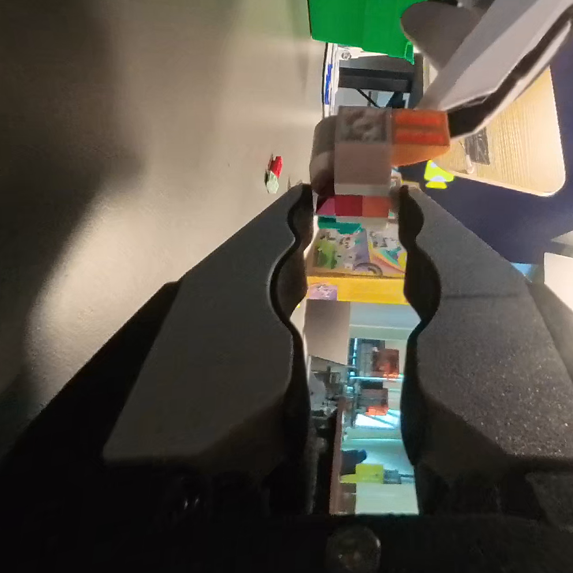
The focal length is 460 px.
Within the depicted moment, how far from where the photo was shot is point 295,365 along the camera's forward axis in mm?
79

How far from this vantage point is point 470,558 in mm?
51

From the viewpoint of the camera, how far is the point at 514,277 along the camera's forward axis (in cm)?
8.9

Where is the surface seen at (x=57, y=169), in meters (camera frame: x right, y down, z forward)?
(-0.040, -0.022, 0.091)

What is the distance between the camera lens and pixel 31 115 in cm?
8.2

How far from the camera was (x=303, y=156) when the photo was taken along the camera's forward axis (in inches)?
17.48

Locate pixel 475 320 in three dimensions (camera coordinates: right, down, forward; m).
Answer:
(0.035, 0.006, 0.082)

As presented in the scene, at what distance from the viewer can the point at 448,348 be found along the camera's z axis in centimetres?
7.8

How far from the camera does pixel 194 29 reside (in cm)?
14.5

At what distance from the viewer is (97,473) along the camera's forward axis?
7.0 centimetres

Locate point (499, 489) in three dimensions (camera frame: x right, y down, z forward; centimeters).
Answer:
(2.9, 2.7, 6.2)

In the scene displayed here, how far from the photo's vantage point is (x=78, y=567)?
6.1 centimetres
